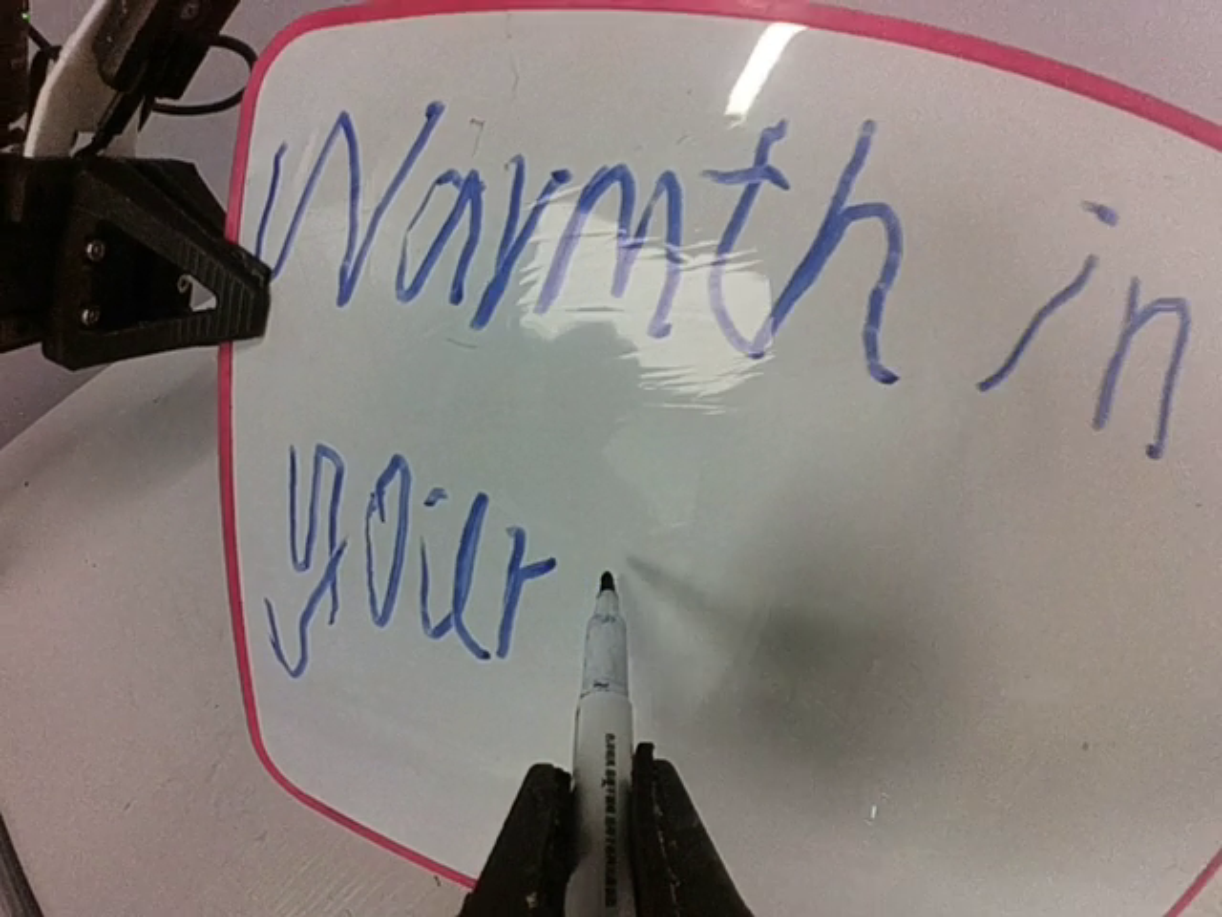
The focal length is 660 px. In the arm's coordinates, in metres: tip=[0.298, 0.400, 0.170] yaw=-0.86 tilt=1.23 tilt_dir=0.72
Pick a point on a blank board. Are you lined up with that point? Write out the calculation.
Blank board: pixel (812, 325)
Going straight down, the gripper lands at: (610, 789)
Error right in the picture ≈ 0.042 m
Error up in the picture ≈ 0.078 m
Picture right, in the arm's axes = (cos(yaw), sin(yaw)) = (cos(-0.86), sin(-0.86)) = (0.652, -0.758)
Picture up, in the arm's axes = (-sin(yaw), cos(yaw)) = (0.758, 0.652)
Move = error right × picture right + error up × picture up = 0.042 × (0.652, -0.758) + 0.078 × (0.758, 0.652) = (0.087, 0.019) m
New position = tip + move = (0.298, 0.400) + (0.087, 0.019) = (0.385, 0.419) m
Distance to move = √(0.087² + 0.019²) = 0.089 m
Lined up (within 0.02 m)? 0.089 ≥ 0.02, so no
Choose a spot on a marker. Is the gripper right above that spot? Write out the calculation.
Marker: pixel (600, 887)
Going straight down, the gripper lands at: (610, 789)
Error right in the picture ≈ -0.002 m
Error up in the picture ≈ -0.017 m
Picture right, in the arm's axes = (cos(yaw), sin(yaw)) = (cos(-0.86), sin(-0.86)) = (0.652, -0.758)
Picture up, in the arm's axes = (-sin(yaw), cos(yaw)) = (0.758, 0.652)
Move = error right × picture right + error up × picture up = -0.002 × (0.652, -0.758) + (-0.017) × (0.758, 0.652) = (-0.014, -0.010) m
New position = tip + move = (0.298, 0.400) + (-0.014, -0.010) = (0.284, 0.390) m
Distance to move = √((-0.014)² + (-0.010)²) = 0.017 m
Lined up (within 0.02 m)? 0.017 < 0.02, so yes
